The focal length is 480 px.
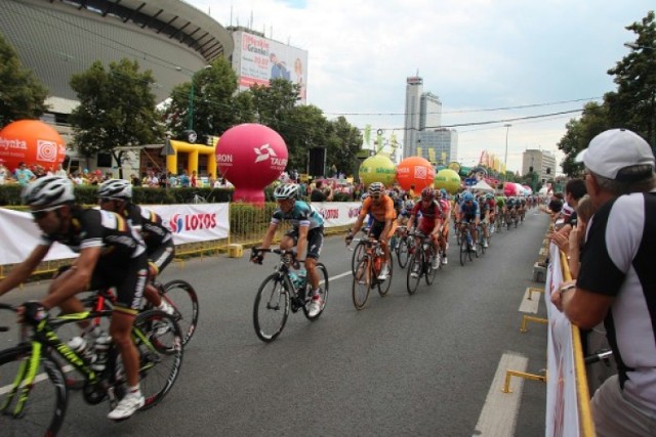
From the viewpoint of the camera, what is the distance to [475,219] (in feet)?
44.2

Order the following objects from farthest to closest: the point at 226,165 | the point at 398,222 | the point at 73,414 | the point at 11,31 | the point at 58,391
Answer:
the point at 11,31
the point at 226,165
the point at 398,222
the point at 73,414
the point at 58,391

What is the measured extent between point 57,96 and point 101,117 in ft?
85.7

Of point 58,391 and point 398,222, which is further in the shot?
point 398,222

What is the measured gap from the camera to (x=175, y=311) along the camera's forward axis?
5125 mm

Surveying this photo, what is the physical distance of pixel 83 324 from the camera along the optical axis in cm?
362

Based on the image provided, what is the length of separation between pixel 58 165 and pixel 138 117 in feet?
45.7

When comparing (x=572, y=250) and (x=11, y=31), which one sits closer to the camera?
(x=572, y=250)

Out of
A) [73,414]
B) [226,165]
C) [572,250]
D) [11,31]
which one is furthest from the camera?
[11,31]

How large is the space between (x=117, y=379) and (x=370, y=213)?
20.3ft

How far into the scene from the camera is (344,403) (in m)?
4.18

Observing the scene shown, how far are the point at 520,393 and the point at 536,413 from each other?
435mm

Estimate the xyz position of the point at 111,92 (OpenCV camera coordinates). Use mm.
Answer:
(-16775, -9756, 37250)

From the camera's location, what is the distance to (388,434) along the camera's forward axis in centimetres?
369

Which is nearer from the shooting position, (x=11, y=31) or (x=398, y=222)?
(x=398, y=222)

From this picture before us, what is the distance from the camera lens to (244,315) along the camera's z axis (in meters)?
6.79

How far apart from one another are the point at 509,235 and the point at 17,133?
2381 cm

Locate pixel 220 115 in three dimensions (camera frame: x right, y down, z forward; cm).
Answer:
(-1060, -1025, 4766)

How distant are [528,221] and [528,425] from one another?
35643 mm

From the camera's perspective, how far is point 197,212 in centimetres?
1179

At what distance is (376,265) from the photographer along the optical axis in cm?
796

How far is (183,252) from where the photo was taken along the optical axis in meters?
11.5

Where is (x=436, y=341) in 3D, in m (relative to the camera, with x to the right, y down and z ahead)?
(1.36, 1.54, 6.04)
